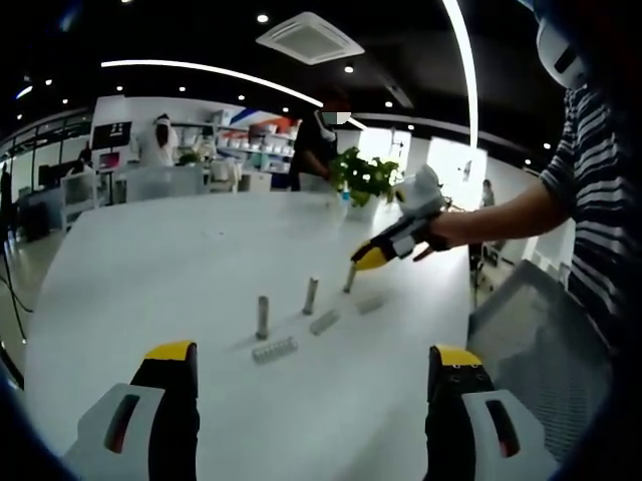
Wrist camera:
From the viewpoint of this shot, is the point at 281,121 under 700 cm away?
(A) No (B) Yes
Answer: (B)
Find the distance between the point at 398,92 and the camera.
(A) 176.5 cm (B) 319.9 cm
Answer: (B)
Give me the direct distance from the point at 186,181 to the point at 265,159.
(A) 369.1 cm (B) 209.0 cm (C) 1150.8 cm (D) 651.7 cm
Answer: (A)
